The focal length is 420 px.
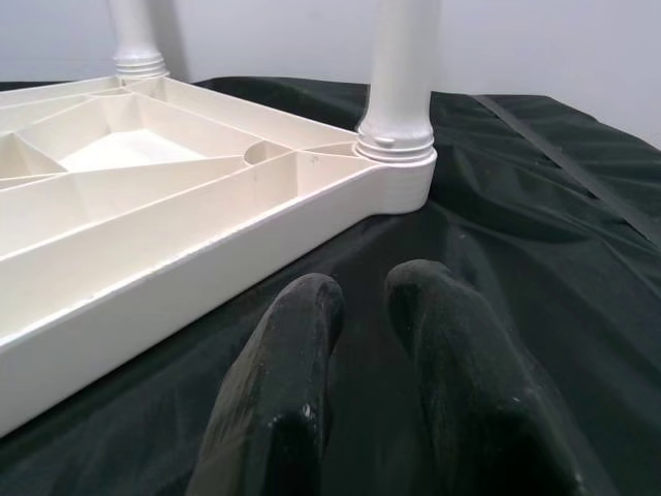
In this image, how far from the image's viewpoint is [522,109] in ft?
1.587

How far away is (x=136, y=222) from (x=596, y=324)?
0.217 m

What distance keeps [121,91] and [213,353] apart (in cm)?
32.6

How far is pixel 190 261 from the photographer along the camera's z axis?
16.2cm

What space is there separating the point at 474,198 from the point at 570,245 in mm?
64

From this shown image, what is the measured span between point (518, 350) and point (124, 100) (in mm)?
399

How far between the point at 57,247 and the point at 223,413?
15.0 centimetres

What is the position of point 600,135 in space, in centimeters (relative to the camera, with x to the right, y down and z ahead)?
(26.5, -10.2, 40.8)

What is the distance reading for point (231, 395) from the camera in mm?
62

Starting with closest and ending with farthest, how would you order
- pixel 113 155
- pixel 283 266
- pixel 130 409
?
pixel 130 409 < pixel 283 266 < pixel 113 155

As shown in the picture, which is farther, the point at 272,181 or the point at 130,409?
the point at 272,181

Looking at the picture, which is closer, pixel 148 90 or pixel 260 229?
pixel 260 229

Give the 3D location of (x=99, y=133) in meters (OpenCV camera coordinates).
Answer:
(-0.198, -0.092, 0.362)

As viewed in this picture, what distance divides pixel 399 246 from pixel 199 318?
115mm

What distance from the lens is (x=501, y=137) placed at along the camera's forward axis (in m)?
0.408

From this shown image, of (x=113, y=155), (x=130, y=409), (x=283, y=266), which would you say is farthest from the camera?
(x=113, y=155)

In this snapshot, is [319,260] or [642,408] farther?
[319,260]

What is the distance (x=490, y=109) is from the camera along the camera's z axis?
0.478 m

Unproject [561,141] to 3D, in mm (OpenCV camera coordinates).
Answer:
(223, -96, 403)

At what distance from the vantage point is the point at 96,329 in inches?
5.68

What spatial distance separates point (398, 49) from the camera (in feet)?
0.711

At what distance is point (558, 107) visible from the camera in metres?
0.486

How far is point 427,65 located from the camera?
0.224 meters
